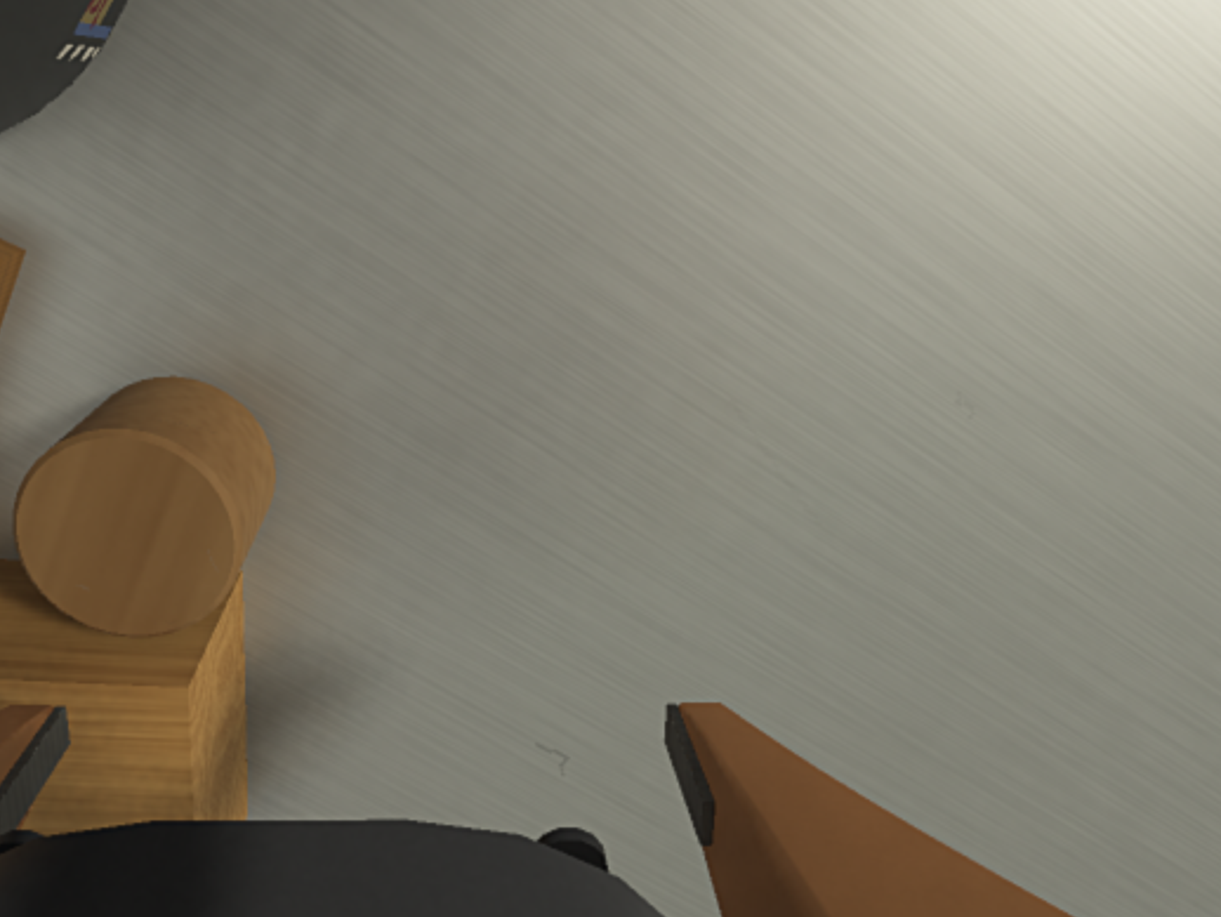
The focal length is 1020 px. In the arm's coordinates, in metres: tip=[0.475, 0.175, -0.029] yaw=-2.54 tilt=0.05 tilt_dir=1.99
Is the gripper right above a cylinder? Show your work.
Cylinder: pixel (147, 508)
Spot straight below the gripper: (395, 547)
Gap right in the image ≈ -0.029 m
Gap up in the image ≈ 0.018 m
Image right, in the arm's axes = (cos(yaw), sin(yaw)) = (cos(-2.54), sin(-2.54)) = (-0.824, -0.566)
Image up, in the arm's axes = (-sin(yaw), cos(yaw)) = (0.566, -0.824)
Move = gap right * image right + gap up * image up = -0.029 * (-0.824, -0.566) + 0.018 * (0.566, -0.824) = (0.034, 0.002) m
New position = tip + move = (0.475, 0.175) + (0.034, 0.002) = (0.509, 0.177) m
Distance to move = sqrt(0.034^2 + 0.002^2) = 0.034 m
Lined up (within 0.02 m)? 0.034 >= 0.02, so no
